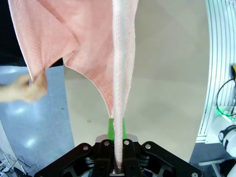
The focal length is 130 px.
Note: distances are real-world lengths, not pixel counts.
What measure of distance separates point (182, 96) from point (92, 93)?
367mm

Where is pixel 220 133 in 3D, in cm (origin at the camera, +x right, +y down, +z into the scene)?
(51.9, 21.6, 50.7)

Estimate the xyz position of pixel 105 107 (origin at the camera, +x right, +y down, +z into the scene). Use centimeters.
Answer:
(-5.0, 7.0, 55.5)

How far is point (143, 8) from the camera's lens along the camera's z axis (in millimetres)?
425

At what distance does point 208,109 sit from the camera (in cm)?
59.9

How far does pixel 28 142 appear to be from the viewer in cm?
211.1

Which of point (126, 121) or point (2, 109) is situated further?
point (2, 109)

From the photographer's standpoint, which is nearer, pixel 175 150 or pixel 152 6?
pixel 152 6

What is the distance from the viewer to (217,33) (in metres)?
0.493

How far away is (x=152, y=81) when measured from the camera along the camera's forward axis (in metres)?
0.490

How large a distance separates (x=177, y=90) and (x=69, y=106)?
0.476 m

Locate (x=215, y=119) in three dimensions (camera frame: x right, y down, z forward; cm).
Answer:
(54.3, 16.2, 58.7)

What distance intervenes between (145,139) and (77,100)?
0.348 m

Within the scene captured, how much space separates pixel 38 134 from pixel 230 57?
261.6cm

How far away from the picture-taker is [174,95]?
0.486m

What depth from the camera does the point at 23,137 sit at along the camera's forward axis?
83.34 inches

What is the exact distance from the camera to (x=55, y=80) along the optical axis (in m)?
1.601

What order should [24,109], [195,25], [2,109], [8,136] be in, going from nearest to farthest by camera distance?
[195,25] → [24,109] → [2,109] → [8,136]

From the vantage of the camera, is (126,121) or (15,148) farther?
(15,148)

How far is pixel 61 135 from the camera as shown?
5.992 ft

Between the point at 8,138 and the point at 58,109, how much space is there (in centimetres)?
211.6

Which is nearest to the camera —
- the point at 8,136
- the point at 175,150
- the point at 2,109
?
the point at 175,150

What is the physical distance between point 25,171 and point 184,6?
4.196 metres
